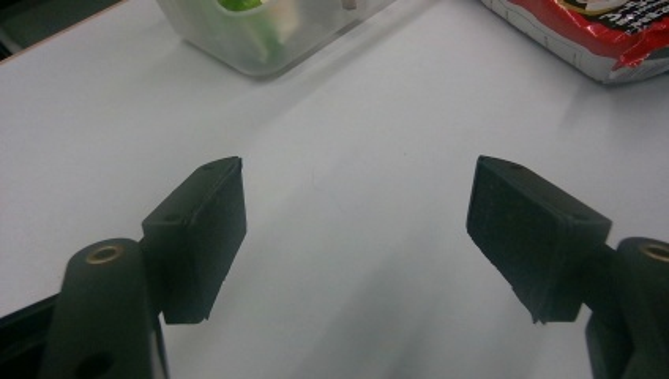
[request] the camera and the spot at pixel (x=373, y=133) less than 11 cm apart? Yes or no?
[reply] no
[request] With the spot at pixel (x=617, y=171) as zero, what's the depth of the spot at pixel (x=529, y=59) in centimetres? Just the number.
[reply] 6.2
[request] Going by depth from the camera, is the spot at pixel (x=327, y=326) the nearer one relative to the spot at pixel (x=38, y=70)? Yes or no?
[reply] yes
